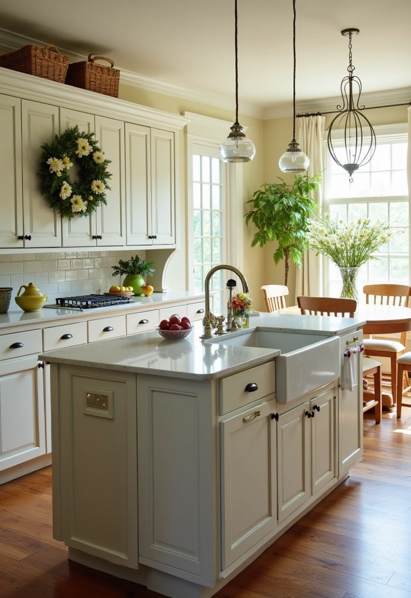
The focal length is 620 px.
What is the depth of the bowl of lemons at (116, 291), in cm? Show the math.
Edge pixels: (103, 292), (132, 295)
Real size ≈ 22.1 cm
Apparent size = √((132 - 103)² + (295 - 292)²) = 29 px
Depth = focal length · real size / apparent size = 620 · 22.1 / 29 = 472.5 cm
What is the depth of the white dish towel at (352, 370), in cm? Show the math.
Edge pixels: (356, 345), (348, 391)
Real size ≈ 25.3 cm
Apparent size = √((356 - 348)² + (391 - 345)²) = 47 px
Depth = focal length · real size / apparent size = 620 · 25.3 / 47 = 333.7 cm
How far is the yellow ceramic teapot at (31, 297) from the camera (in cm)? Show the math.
Edge pixels: (19, 287), (42, 307)
Real size ≈ 19.4 cm
Apparent size = √((42 - 19)² + (307 - 287)²) = 30 px
Depth = focal length · real size / apparent size = 620 · 19.4 / 30 = 400.9 cm
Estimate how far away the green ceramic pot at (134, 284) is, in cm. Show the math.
Edge pixels: (122, 283), (145, 283)
Real size ≈ 18.3 cm
Apparent size = 145 - 122 = 23 px
Depth = focal length · real size / apparent size = 620 · 18.3 / 23 = 493.3 cm
